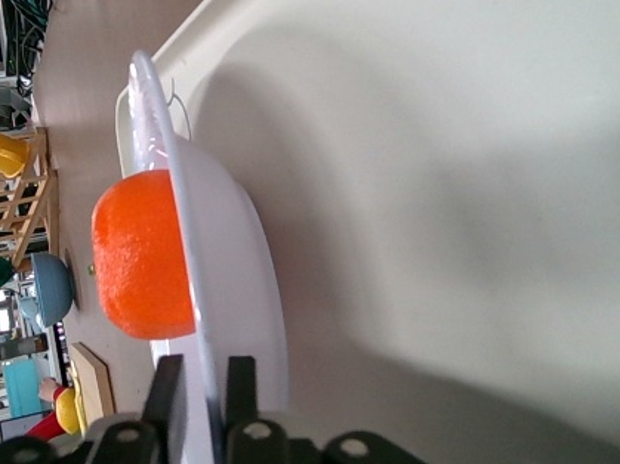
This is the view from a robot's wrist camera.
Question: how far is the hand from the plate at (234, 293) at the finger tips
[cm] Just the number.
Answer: 3

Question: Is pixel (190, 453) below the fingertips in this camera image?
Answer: yes

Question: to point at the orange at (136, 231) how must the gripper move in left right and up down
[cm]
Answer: 3 left / 3 up

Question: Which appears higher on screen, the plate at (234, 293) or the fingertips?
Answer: the plate at (234, 293)

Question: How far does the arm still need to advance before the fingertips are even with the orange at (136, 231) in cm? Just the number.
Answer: 6

